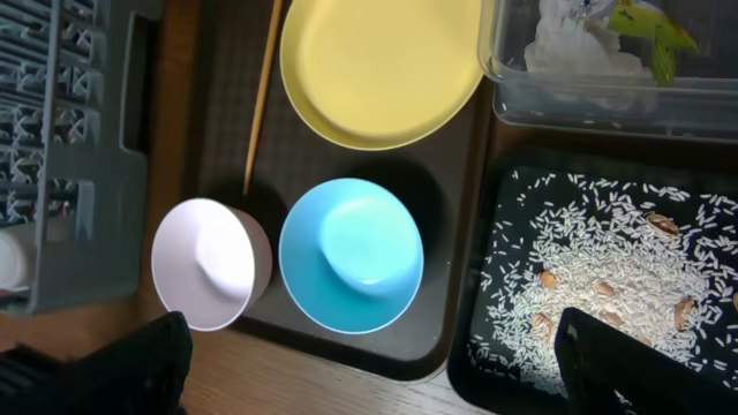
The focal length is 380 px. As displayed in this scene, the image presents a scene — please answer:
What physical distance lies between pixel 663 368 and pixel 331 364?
1.024 ft

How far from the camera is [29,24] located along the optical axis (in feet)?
1.545

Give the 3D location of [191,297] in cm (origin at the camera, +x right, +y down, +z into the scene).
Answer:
(-17.0, 9.0, 36.5)

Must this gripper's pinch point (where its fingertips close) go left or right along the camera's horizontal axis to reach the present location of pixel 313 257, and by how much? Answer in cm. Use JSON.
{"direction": "left", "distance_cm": 4.5}

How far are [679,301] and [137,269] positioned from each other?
0.504 metres

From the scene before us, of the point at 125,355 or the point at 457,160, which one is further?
the point at 457,160

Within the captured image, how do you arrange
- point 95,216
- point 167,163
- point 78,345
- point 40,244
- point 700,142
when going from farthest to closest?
point 78,345 > point 167,163 > point 95,216 > point 40,244 > point 700,142

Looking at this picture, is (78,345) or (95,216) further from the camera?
(78,345)

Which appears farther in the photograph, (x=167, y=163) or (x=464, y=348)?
(x=167, y=163)

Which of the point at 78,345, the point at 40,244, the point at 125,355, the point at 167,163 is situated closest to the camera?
the point at 125,355

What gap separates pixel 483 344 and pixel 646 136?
0.191 meters

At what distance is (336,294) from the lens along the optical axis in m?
0.320

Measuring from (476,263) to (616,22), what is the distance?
0.604ft

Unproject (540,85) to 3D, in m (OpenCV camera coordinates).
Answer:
(0.096, -0.066, 0.205)

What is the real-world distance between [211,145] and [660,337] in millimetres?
417

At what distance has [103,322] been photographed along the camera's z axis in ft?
1.471

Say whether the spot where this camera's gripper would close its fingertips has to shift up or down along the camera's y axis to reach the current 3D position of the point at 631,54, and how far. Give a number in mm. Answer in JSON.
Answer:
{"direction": "up", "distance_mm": 113}

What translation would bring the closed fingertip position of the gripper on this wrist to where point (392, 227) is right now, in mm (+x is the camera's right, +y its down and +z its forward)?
(23, -17, 217)

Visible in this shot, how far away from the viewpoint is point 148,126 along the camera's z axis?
1.392 feet

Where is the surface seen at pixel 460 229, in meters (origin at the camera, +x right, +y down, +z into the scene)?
(0.076, 0.019, 0.301)

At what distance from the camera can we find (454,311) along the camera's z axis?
0.301 meters

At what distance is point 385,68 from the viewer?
1.062ft

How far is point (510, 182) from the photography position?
29.0 cm

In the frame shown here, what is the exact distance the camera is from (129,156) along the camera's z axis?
0.403 metres

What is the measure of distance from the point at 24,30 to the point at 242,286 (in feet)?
1.436

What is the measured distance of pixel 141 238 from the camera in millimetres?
425

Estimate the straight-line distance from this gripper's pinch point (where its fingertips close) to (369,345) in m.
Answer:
0.249
